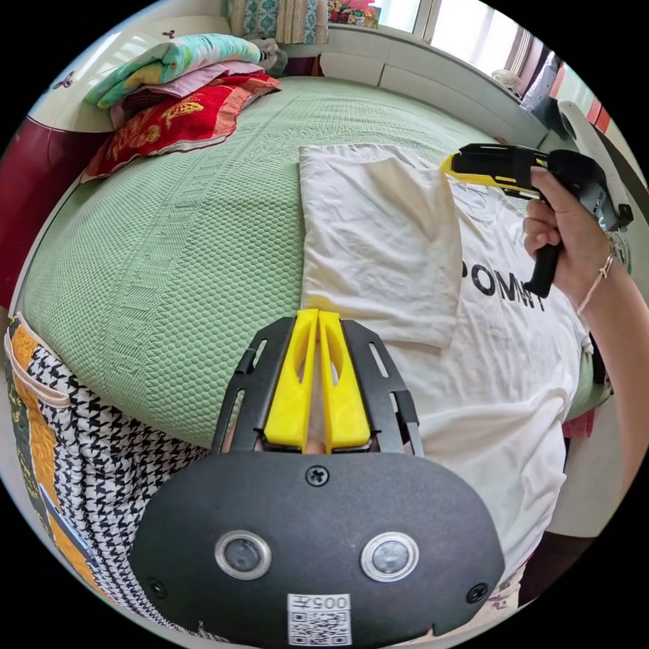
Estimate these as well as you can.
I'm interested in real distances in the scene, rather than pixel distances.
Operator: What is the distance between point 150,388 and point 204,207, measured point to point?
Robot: It's about 23.3 centimetres.
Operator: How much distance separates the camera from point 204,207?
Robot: It's about 21.4 centimetres away.
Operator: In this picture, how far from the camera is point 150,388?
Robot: That's 15.6 centimetres.
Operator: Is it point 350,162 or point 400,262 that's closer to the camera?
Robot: Should be point 400,262.
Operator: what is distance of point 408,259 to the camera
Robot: The camera is 20.8 centimetres from point 408,259.
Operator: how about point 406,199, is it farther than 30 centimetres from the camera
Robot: no
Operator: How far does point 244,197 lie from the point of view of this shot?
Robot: That's 22.0 centimetres.
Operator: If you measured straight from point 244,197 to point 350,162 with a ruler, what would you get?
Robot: About 16.6 centimetres.
